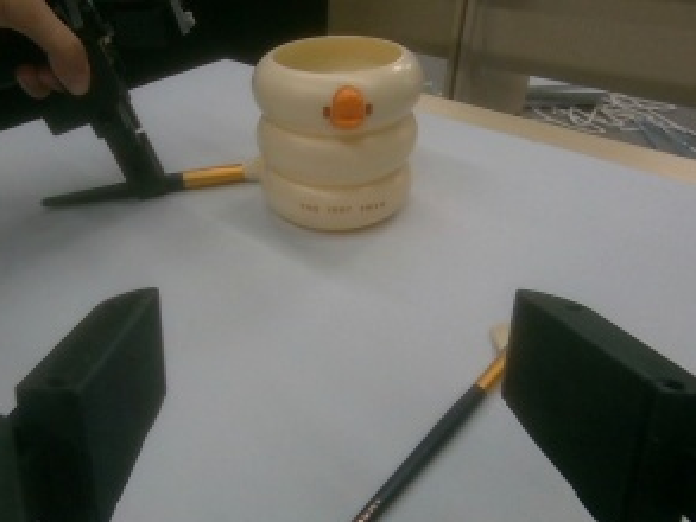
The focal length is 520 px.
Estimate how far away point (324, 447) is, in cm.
21.3
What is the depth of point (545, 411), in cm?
9.0
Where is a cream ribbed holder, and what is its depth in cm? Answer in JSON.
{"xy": [338, 84], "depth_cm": 27.4}
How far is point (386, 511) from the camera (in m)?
0.191
